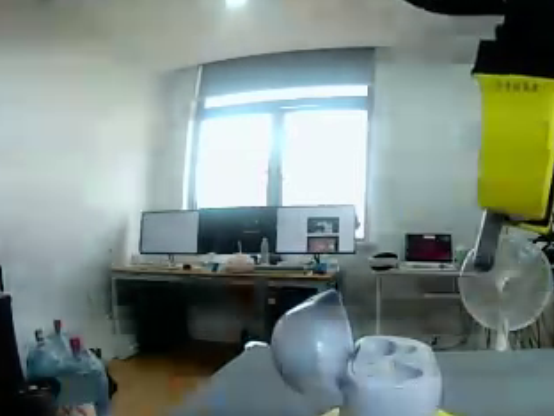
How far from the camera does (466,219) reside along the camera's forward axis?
2536mm

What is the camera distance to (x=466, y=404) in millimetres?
379

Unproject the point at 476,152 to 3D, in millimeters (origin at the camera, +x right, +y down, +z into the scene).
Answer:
(1488, -477, 2555)

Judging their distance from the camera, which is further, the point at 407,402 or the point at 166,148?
the point at 166,148

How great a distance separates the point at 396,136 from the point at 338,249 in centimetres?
101.9

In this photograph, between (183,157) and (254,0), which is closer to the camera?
(254,0)

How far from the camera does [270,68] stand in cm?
321.6

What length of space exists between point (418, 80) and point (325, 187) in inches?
45.54

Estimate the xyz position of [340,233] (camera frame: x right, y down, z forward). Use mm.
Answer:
(443, 181, 2604)

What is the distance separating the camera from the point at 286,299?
2405 mm

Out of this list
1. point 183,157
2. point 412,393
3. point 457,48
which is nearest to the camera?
point 412,393

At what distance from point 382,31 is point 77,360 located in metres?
2.95

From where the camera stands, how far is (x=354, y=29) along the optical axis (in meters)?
2.67

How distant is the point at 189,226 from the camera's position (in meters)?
2.89

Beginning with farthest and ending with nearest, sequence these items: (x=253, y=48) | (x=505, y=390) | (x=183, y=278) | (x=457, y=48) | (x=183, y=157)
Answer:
(x=183, y=157), (x=253, y=48), (x=457, y=48), (x=183, y=278), (x=505, y=390)

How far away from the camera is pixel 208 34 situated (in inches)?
111.49

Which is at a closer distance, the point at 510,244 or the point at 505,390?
the point at 505,390

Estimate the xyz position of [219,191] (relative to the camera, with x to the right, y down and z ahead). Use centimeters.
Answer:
(-51.9, -15.8, 332.5)

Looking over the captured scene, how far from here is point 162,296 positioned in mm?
3073

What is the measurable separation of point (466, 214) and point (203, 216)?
2004mm

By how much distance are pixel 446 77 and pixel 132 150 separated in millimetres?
2646

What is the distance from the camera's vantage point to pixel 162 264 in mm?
2875

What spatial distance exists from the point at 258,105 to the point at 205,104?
1.853 ft
